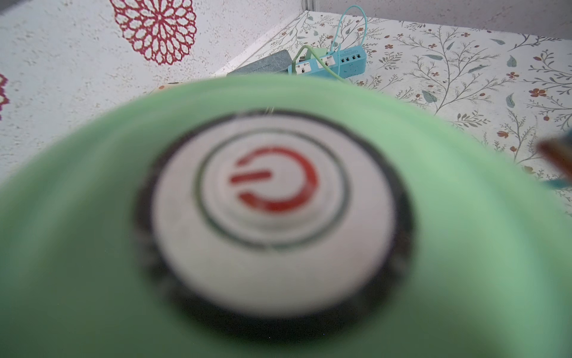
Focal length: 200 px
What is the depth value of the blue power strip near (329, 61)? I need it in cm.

Looks like 40.4cm.

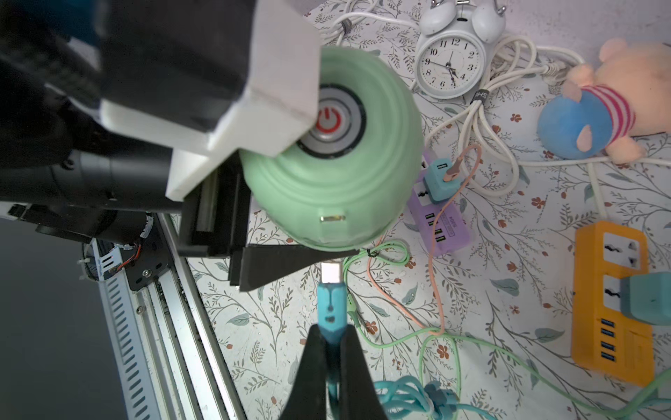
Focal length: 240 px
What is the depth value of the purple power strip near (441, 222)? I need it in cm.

Looks like 31.4cm.

